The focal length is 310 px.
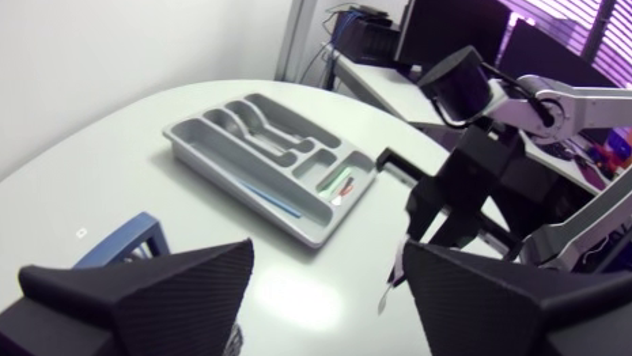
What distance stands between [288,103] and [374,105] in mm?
437

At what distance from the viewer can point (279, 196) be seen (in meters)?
0.54

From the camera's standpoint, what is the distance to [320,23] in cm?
151.8

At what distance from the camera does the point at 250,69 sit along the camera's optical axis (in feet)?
3.88

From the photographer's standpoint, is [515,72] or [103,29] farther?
[515,72]

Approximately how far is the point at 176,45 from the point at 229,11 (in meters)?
0.24

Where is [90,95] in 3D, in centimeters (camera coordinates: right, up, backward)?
(-51.9, 18.3, -54.9)

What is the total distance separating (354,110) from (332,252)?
53.8cm

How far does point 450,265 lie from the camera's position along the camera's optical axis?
0.08 metres

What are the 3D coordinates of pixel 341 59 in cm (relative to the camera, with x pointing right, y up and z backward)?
(11.4, 53.8, -131.9)

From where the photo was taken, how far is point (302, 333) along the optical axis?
0.36 meters

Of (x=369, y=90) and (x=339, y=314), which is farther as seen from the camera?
(x=369, y=90)

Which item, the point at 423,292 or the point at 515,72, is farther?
the point at 515,72

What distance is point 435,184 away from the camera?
259 mm

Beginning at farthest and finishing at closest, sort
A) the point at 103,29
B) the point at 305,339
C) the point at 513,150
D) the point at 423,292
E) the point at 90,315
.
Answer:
the point at 103,29 → the point at 305,339 → the point at 513,150 → the point at 423,292 → the point at 90,315

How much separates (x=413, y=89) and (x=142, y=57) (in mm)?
1059

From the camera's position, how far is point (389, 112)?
3.453 ft

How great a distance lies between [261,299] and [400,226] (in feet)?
0.97

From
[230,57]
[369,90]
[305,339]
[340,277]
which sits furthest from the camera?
[369,90]

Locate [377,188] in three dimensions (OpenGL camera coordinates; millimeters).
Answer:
(127, -21, -632)

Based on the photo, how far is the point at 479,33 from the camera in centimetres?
120.9

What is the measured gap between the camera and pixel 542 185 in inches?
72.82

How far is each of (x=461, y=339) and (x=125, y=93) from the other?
82.5 cm
